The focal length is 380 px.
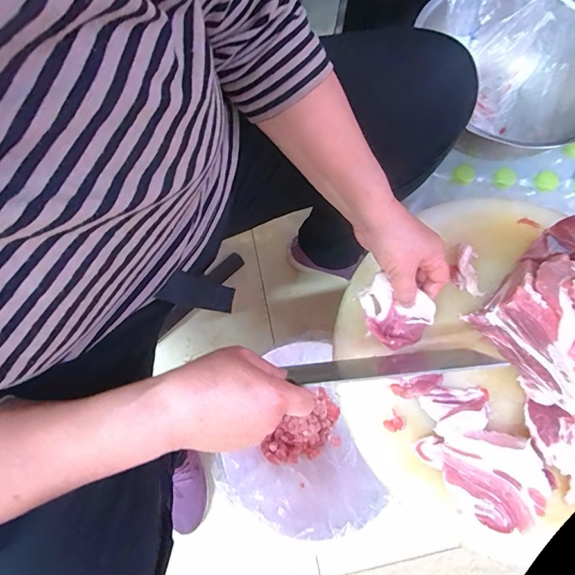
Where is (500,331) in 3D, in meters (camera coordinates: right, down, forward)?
(0.235, 0.048, 0.425)

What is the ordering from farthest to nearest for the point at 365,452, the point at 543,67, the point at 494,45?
the point at 543,67, the point at 494,45, the point at 365,452

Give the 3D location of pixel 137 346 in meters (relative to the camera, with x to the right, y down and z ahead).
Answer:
(-0.156, 0.062, 0.392)

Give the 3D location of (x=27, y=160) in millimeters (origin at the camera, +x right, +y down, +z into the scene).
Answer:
(-114, -56, 164)

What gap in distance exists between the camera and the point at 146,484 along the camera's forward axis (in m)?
0.355

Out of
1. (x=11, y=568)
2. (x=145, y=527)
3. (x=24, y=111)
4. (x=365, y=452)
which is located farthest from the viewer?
(x=365, y=452)

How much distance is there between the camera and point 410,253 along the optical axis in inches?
14.33

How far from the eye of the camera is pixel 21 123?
16.1 cm

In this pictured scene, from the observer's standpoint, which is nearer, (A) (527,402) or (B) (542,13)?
(A) (527,402)

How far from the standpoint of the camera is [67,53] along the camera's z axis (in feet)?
0.534

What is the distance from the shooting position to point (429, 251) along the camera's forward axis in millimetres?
371

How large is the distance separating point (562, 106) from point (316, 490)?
0.669 meters

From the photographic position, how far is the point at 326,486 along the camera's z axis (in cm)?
53.5

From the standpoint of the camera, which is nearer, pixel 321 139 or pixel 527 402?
pixel 321 139

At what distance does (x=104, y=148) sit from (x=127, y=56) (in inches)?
1.75

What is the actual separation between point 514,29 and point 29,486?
2.383 ft

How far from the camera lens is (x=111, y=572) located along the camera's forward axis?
283mm

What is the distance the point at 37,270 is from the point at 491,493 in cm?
41.8

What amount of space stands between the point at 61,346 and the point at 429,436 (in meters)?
0.367

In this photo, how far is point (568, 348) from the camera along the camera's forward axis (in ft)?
1.159

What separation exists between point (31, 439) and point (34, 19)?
0.770ft

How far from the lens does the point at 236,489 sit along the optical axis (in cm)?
46.4

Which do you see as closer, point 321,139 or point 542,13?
point 321,139
